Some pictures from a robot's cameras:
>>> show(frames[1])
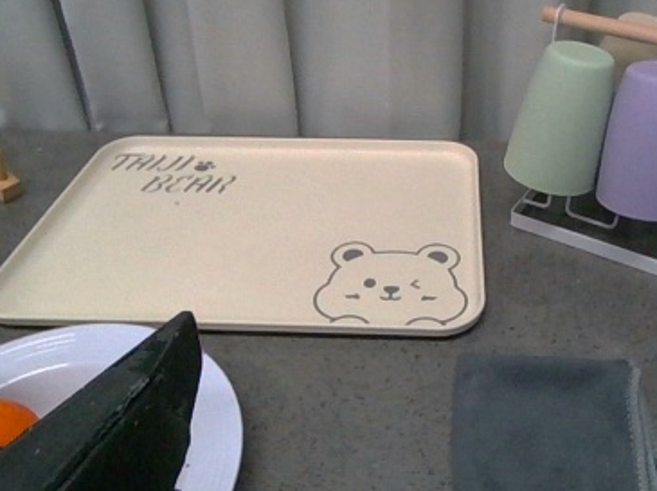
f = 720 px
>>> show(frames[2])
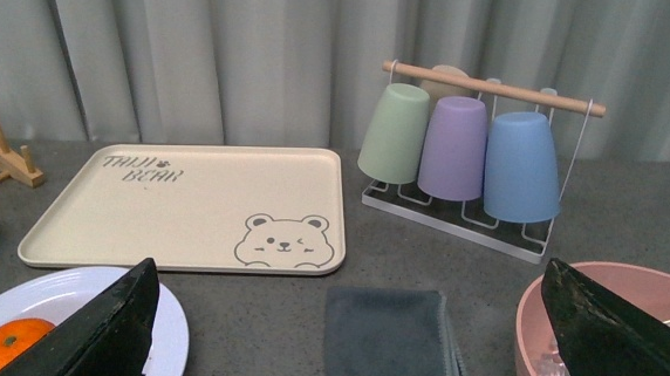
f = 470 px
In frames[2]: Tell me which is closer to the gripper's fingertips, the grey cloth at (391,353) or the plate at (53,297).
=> grey cloth
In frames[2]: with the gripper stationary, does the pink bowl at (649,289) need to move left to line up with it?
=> Yes.
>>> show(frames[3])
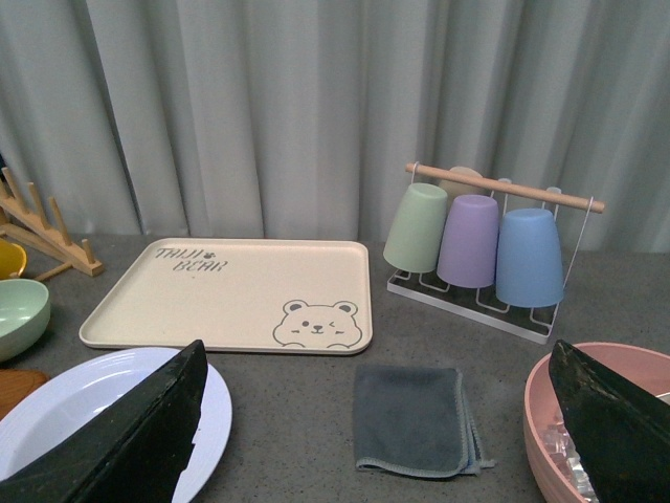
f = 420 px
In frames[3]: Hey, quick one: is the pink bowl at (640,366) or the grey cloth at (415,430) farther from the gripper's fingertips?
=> pink bowl
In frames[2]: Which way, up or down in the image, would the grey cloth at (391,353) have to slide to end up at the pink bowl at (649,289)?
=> up
